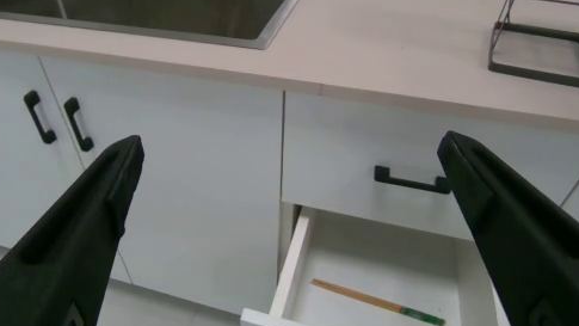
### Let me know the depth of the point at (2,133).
About 712 mm

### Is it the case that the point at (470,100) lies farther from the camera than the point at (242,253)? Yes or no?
No

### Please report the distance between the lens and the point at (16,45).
About 553 mm

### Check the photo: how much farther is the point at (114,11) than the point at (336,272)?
About 211 mm

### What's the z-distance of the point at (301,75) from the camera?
About 495 mm

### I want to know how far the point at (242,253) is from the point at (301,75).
About 405 mm

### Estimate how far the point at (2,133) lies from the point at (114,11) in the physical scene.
About 420 mm

